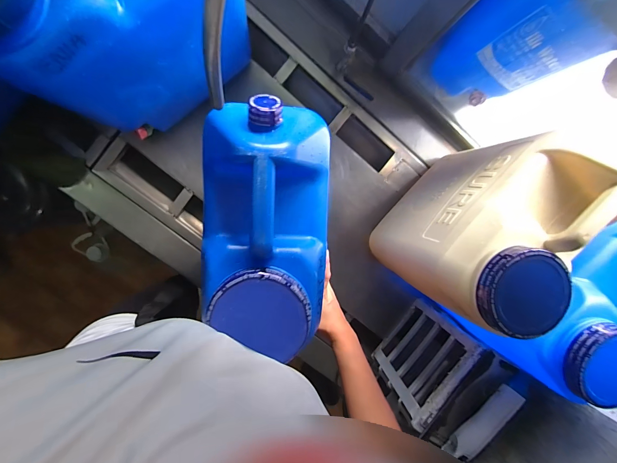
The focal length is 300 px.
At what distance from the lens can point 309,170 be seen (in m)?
0.39

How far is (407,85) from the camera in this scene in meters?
0.72

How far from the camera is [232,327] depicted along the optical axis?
346mm

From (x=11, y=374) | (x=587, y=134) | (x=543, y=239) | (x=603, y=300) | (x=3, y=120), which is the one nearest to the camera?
(x=11, y=374)

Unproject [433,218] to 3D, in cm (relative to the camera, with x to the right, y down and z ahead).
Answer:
(21.9, -2.2, 53.3)

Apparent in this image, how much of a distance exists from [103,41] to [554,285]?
0.62 meters

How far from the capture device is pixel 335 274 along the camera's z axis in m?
0.83

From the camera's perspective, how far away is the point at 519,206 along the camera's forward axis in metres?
0.45

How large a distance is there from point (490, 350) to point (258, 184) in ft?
1.85

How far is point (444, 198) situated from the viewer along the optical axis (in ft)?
1.80

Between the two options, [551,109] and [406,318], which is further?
[551,109]

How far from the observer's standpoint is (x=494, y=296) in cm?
37.3

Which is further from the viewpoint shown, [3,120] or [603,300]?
[3,120]

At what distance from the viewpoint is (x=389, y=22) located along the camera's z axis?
651mm

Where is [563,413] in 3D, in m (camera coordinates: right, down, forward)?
(0.447, 0.320, 0.526)

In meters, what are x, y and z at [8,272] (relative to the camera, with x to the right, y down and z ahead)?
(-1.146, 0.159, 1.148)

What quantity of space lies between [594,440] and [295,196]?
601 mm

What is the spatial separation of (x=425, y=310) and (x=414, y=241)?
0.30m

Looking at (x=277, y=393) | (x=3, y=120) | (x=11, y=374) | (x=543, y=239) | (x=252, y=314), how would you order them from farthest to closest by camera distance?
1. (x=3, y=120)
2. (x=543, y=239)
3. (x=252, y=314)
4. (x=277, y=393)
5. (x=11, y=374)

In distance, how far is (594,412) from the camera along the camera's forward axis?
1.639 feet

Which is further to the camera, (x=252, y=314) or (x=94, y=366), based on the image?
(x=252, y=314)

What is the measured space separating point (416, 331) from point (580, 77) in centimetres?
113.2

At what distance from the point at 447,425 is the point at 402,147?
625 mm
